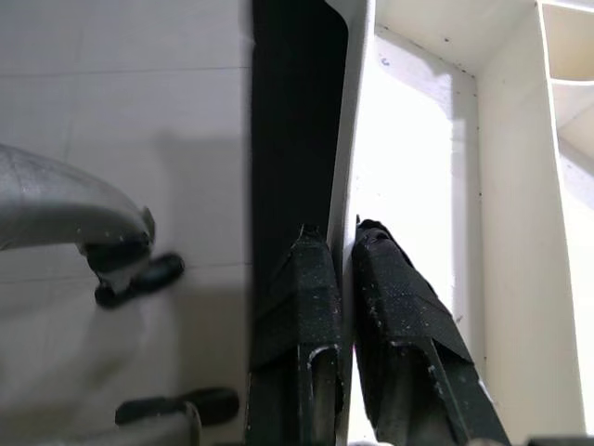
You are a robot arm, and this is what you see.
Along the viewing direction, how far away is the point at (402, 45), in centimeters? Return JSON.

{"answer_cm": 20.3}

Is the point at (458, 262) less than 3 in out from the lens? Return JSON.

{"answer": false}

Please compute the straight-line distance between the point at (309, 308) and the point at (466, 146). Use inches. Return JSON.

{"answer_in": 6.3}

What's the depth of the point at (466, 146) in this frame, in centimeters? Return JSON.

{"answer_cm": 18.9}

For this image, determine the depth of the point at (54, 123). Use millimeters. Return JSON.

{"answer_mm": 896}

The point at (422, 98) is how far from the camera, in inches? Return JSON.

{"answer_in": 7.6}

